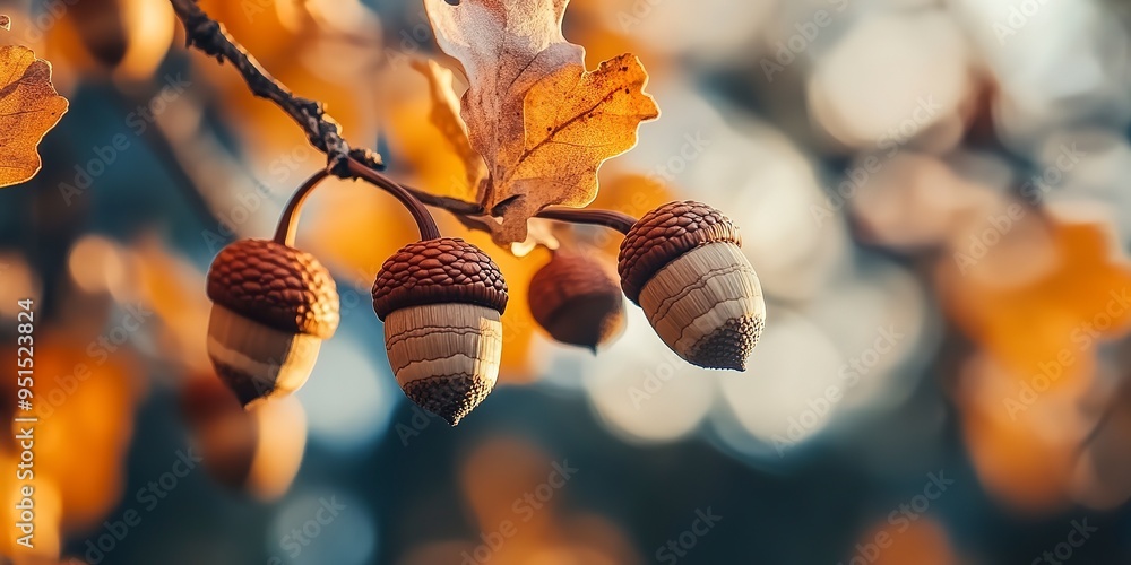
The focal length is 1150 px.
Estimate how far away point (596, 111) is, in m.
0.172
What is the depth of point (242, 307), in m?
0.171
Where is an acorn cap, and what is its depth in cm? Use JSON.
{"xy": [439, 277], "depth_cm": 16.6}
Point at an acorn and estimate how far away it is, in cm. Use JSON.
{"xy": [441, 323], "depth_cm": 16.5}
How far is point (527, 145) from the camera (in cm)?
17.2
